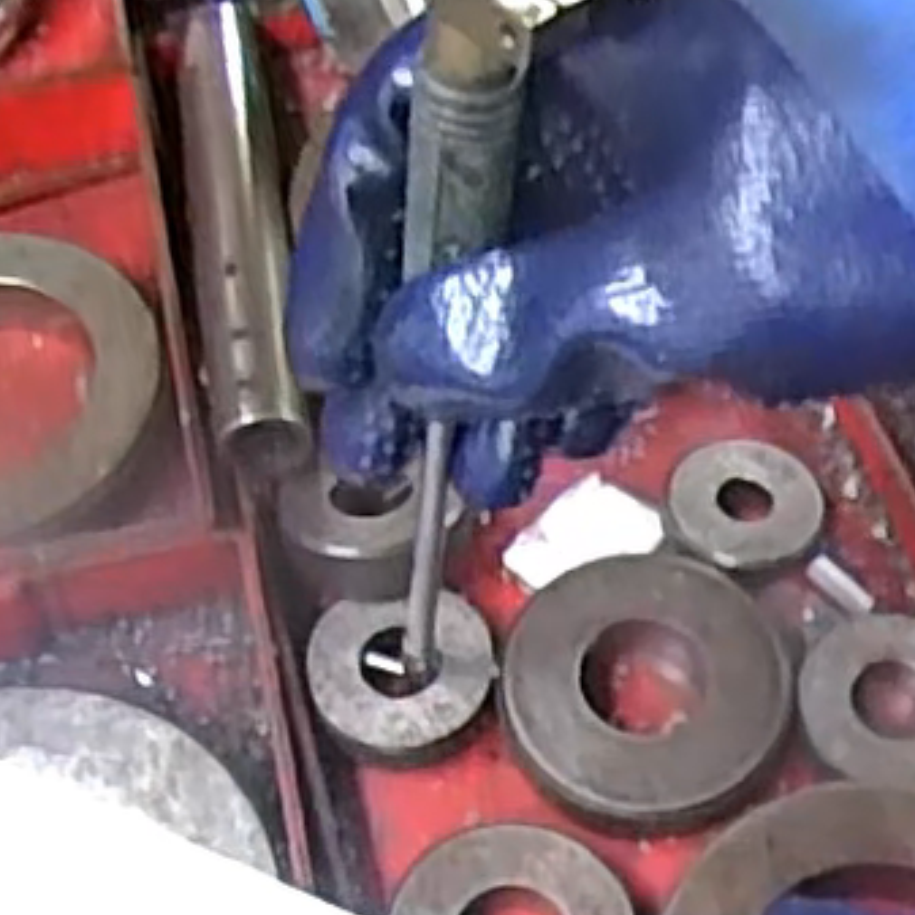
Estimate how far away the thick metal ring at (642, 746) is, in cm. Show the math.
Opposite edges: (497, 691), (794, 691)
Real size ≈ 6.4 cm
Apparent size = 794 − 497 = 297 px
Focal length ≈ 1660 px
Distance = focal length × real size / apparent size = 1660 × 6.4 / 297 = 35.8 cm
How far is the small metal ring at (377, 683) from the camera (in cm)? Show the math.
Opposite edges: (305, 675), (497, 675)
Real size ≈ 4.2 cm
Apparent size = 497 − 305 = 192 px
Distance = focal length × real size / apparent size = 1660 × 4.2 / 192 = 36.3 cm
